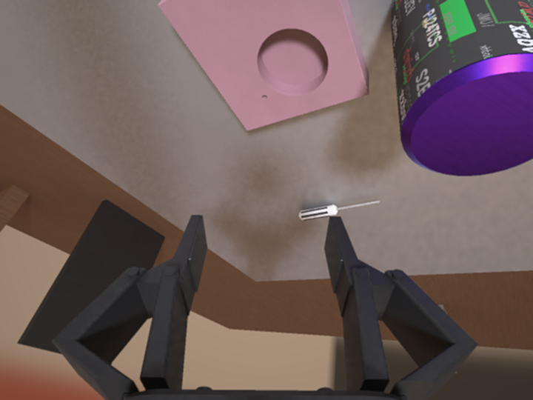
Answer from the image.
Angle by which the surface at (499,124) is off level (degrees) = 0 degrees
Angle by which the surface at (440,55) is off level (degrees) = 90 degrees
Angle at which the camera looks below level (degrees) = 34 degrees
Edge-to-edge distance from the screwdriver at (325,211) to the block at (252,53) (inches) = 6.5 inches
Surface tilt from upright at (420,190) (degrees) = 90 degrees
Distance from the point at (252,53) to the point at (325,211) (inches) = 9.2 inches
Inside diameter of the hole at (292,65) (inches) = 2.1 inches
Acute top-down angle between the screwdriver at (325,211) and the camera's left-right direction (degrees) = 34 degrees
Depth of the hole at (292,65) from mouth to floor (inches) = 0.6 inches
